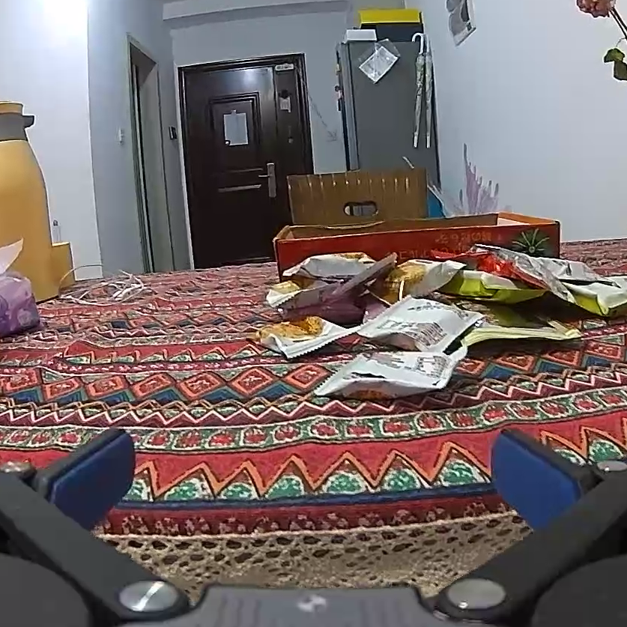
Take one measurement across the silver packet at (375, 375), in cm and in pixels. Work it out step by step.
Real span ≈ 7.7 cm
Endpoints: (327, 378), (454, 371)
Span in the image = √((454 - 327)² + (378 - 371)²) = 127 px
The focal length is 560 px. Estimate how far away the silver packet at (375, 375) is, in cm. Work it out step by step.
Distance = focal length · real span / span in the image = 560 · 7.7 / 127 = 34.0 cm
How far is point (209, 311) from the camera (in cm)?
60.5
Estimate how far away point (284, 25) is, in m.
4.764
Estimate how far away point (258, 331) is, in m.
0.508
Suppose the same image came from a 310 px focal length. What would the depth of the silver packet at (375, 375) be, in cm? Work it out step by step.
Distance = focal length · real span / span in the image = 310 · 7.7 / 127 = 18.8 cm
